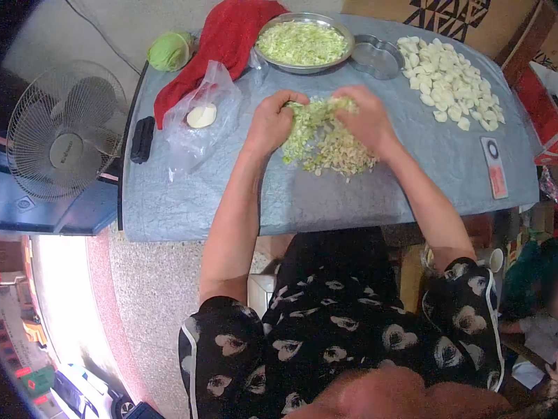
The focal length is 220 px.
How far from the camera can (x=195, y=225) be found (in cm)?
38.4

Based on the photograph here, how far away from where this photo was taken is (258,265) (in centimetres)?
107.5

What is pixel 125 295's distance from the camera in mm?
1136

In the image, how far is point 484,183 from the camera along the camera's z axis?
1.080ft

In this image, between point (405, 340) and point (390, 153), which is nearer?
point (405, 340)

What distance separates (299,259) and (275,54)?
46.1 centimetres

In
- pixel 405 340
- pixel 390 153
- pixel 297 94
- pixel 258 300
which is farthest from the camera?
pixel 258 300

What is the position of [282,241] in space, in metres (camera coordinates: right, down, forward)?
(0.017, 0.164, 1.109)

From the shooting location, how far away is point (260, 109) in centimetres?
30.9

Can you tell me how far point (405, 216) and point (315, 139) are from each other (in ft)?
0.727

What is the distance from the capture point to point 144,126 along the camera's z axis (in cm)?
40.5

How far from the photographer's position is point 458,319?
0.184 m

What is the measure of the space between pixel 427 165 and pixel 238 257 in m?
0.391

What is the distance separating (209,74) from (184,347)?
39.6 cm

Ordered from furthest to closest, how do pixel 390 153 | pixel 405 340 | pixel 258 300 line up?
pixel 258 300, pixel 390 153, pixel 405 340

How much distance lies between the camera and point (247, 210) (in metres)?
0.325

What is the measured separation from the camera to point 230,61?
0.363m

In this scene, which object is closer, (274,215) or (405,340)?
(405,340)

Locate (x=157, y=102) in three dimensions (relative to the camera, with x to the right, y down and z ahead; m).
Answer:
(-0.269, -0.227, 0.368)

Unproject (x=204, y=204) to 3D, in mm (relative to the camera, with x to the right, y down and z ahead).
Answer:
(-139, -9, 384)

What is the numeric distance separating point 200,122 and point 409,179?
0.398 m

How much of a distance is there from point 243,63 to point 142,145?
0.939 ft

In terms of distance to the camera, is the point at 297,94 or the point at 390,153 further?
the point at 297,94
